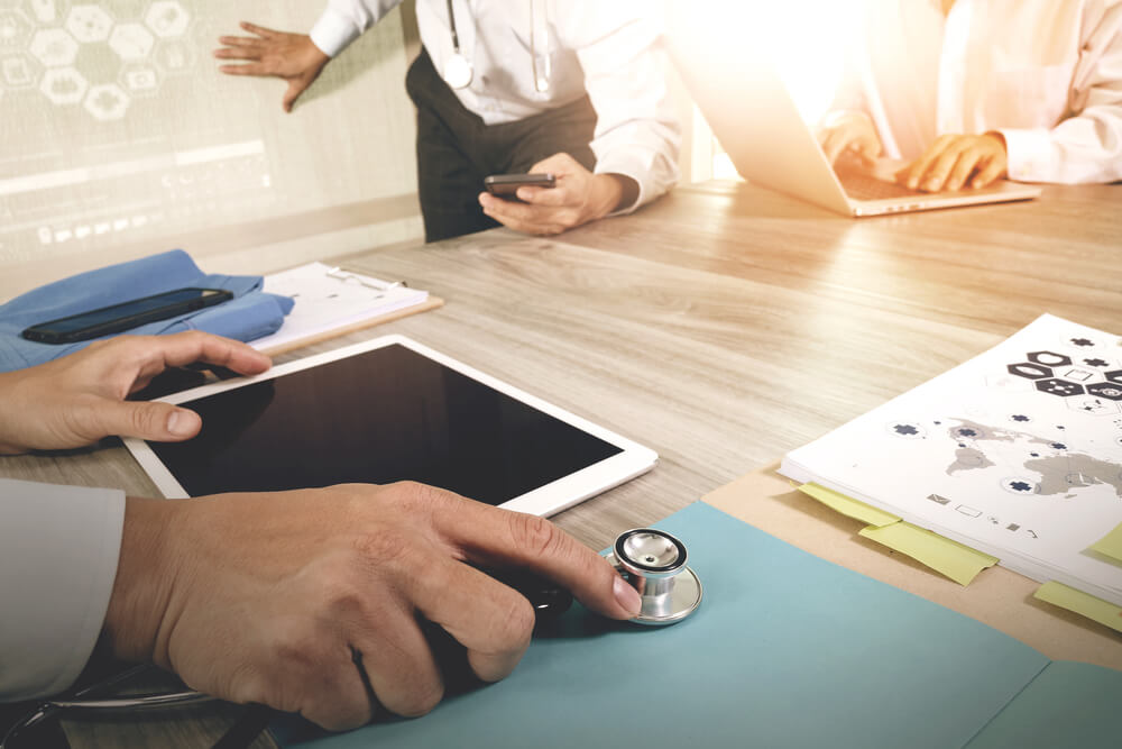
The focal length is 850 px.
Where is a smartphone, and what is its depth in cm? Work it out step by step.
Pixel: (123, 316)
Edge pixels: (23, 336), (231, 293)
Apparent span = √((231 − 23)² + (336 − 293)²) = 212 px
True span ≈ 13.1 cm
Distance from the camera = focal length × true span / apparent span = 850 × 13.1 / 212 = 52.5 cm
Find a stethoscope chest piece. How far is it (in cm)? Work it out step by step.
Pixel: (656, 575)
Edge pixels: (628, 530), (683, 618)
Apparent span = √((683 − 628)² + (618 − 530)²) = 104 px
True span ≈ 3.6 cm
Distance from the camera = focal length × true span / apparent span = 850 × 3.6 / 104 = 29.4 cm
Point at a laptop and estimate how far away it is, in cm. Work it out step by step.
Pixel: (791, 142)
Edge pixels: (670, 47), (1030, 199)
Apparent span = √((1030 − 670)² + (199 − 47)²) = 391 px
True span ≈ 34.7 cm
Distance from the camera = focal length × true span / apparent span = 850 × 34.7 / 391 = 75.4 cm
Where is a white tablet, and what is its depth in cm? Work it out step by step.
Pixel: (389, 435)
Edge pixels: (129, 439), (654, 453)
Apparent span = √((654 − 129)² + (453 − 439)²) = 525 px
True span ≈ 24.9 cm
Distance from the camera = focal length × true span / apparent span = 850 × 24.9 / 525 = 40.3 cm
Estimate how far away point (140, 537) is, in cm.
30.4
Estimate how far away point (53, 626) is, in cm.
28.7
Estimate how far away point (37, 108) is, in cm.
96.7
